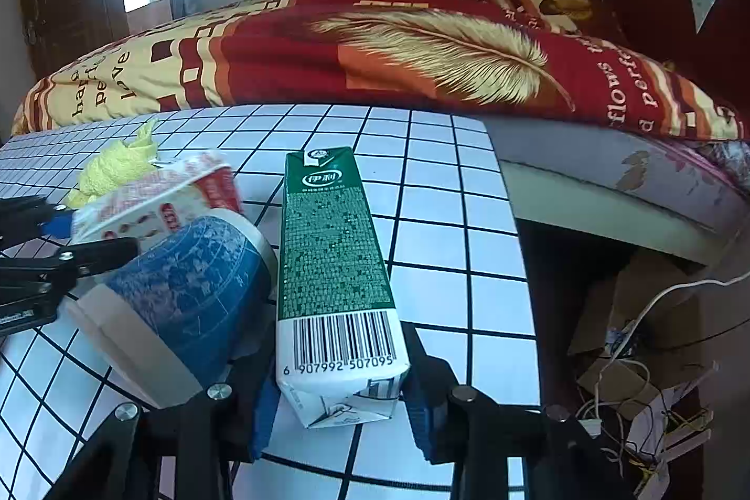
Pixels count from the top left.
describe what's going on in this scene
a green and white carton sits between a black gripper's jaws over a white surface with a black grid. to its left are a blue and white cup, a red and white item and a crumpled yellow cloth, with another black gripper reaching in from the left edge. behind them is red and yellow bedding with a feather pattern, and some cables and cardboard are down on the right.
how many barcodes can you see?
there's one barcode in view.
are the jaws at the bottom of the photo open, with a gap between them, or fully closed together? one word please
open
To pick up the green carton @ 331,253, how wide is it across? In inches, please. Tell me briefly.
It measures about 1.5 inches.
Using depth, how far is the cup @ 184,295 from the green carton @ 331,253? In inches, please. Tell me briefly.
Best guess: 2.3 inches.
What distance is the green carton @ 331,253 from the camera at? In inches, please. Tell me briefly.
Roughly 4.7 inches.
